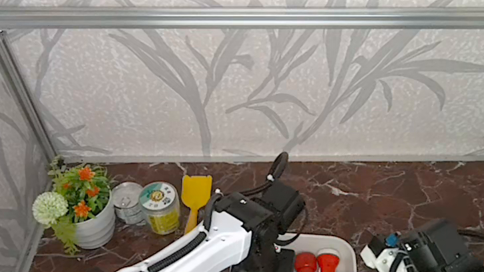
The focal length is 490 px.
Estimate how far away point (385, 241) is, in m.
0.716
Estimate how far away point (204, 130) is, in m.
1.213
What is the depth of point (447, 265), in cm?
58.2
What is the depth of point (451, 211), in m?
1.157
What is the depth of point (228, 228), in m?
0.617
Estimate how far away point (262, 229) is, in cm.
64.7
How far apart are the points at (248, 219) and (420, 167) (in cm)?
72.4
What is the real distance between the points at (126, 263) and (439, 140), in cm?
81.7
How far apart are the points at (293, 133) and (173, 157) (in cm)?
31.8
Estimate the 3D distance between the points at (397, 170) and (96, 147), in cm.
76.2
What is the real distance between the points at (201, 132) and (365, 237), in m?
0.474
